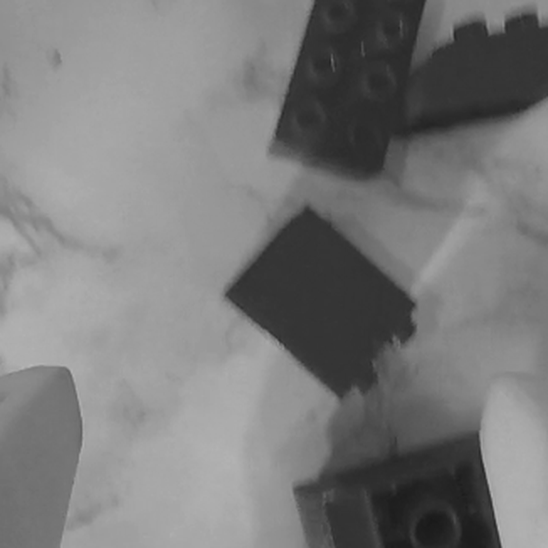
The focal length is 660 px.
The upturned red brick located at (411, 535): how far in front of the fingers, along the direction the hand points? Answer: around 3.4cm
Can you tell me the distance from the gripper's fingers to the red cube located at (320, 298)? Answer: around 6.7cm
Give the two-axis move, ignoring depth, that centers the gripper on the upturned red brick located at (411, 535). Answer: 3.3cm right; 8.2cm down
